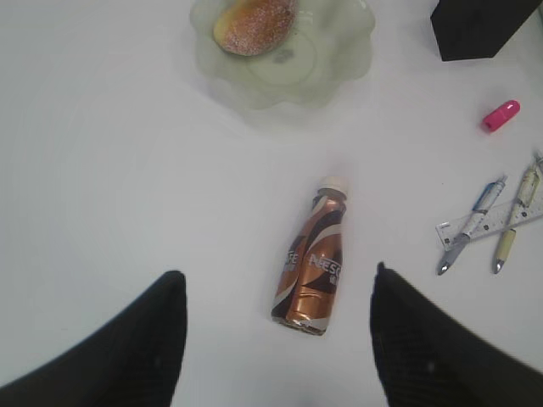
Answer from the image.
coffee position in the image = (311, 275)
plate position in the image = (339, 68)
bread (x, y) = (252, 24)
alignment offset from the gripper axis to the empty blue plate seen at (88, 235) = Not visible.
